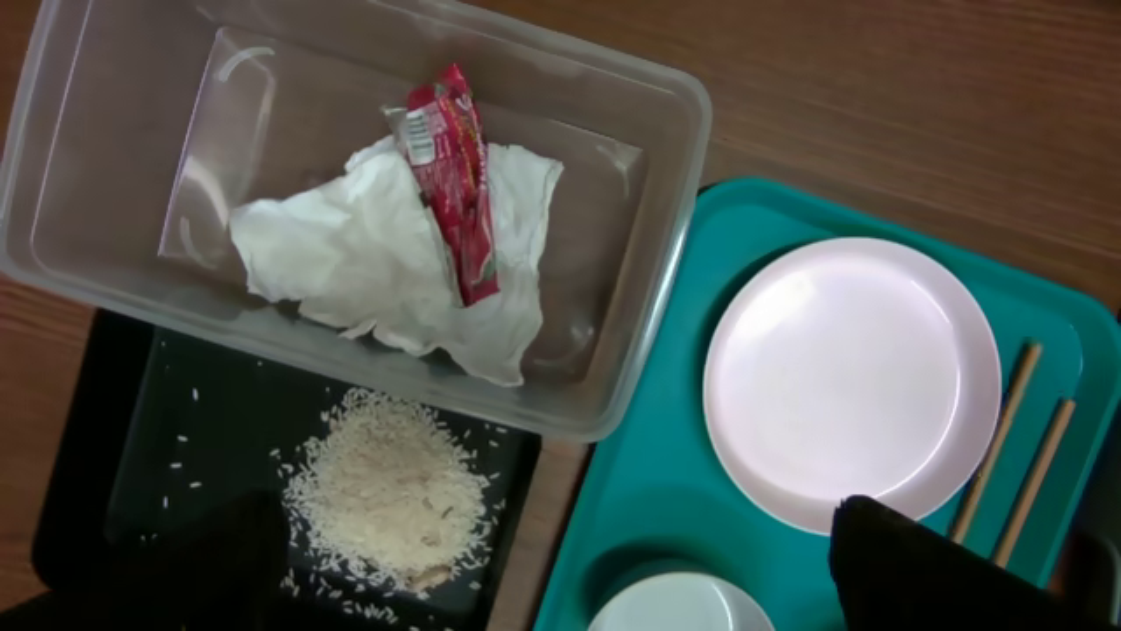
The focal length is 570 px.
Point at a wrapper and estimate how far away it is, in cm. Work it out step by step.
Pixel: (452, 176)
Opposite edges: (422, 85), (500, 289)
Apparent span = √((500 - 422)² + (289 - 85)²) = 218 px
Physical span ≈ 13.2 cm
Distance = focal length · physical span / apparent span = 570 · 13.2 / 218 = 34.5 cm
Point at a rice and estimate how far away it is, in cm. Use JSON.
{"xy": [387, 491], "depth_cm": 36.5}
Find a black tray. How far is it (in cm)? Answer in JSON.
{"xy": [105, 404], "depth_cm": 35.1}
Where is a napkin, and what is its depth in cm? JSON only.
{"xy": [379, 263], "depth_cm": 34.7}
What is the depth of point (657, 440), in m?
0.373
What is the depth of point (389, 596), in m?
0.374
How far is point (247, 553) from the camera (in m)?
0.083
